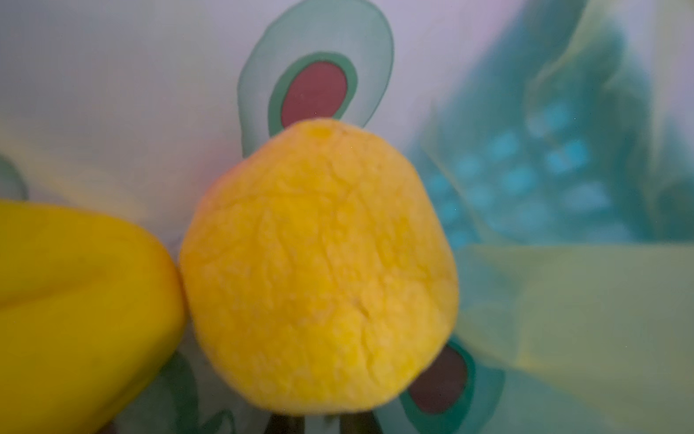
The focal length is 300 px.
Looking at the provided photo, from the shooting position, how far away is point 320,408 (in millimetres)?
67

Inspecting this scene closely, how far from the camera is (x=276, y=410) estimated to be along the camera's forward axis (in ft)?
0.226

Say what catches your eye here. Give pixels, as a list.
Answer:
- long yellow fruit (22,305)
- orange-yellow fruit (318,267)

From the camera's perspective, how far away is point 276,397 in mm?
67

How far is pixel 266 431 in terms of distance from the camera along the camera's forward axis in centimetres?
6.7

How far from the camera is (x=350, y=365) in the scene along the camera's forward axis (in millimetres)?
65

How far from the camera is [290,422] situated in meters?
0.070
